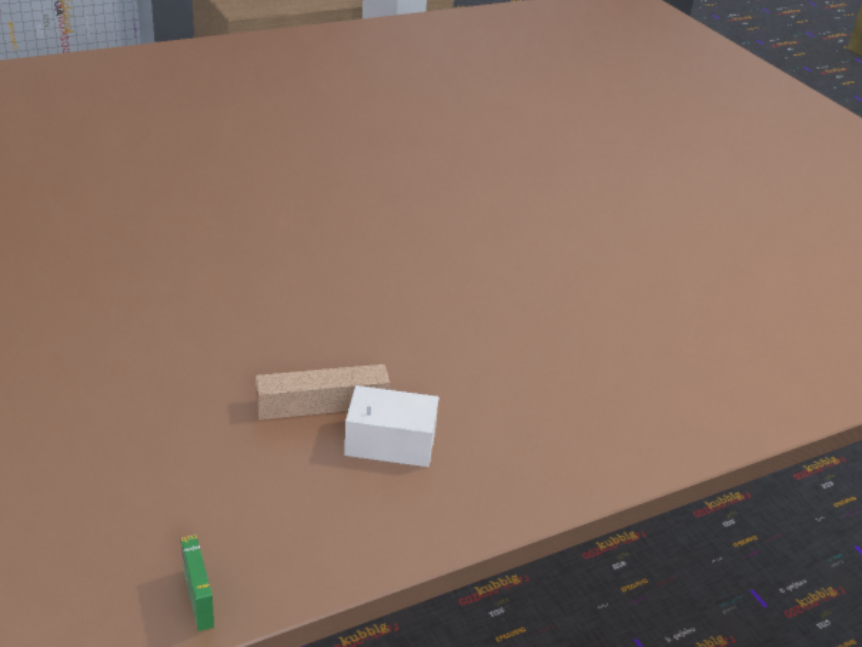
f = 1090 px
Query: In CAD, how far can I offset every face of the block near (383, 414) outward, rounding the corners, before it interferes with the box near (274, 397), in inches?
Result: 0.5
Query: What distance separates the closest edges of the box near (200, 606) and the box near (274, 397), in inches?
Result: 7.4
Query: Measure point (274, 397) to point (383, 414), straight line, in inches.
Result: 4.5
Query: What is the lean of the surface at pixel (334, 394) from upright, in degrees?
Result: 1
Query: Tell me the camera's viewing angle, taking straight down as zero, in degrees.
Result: 53
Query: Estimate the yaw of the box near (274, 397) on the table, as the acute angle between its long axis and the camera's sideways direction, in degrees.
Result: 13
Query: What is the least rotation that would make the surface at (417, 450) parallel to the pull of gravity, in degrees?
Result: 0
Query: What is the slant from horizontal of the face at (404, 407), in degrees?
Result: 0
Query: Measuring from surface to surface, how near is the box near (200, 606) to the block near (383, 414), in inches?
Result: 7.2
